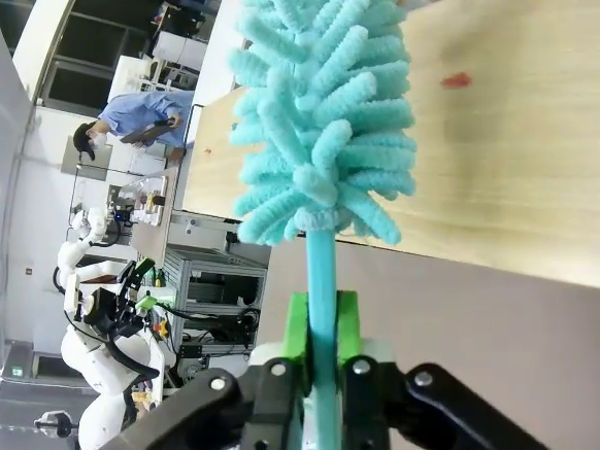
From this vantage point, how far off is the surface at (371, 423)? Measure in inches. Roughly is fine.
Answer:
3 in
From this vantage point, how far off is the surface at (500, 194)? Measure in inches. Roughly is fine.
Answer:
8 in
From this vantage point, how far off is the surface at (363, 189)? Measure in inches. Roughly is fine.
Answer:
5 in
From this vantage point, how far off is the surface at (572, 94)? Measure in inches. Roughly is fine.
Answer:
6 in
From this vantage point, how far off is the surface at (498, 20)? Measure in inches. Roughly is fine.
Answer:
8 in
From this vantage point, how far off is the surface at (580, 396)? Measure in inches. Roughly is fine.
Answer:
14 in
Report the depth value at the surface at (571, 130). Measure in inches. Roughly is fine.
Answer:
6 in
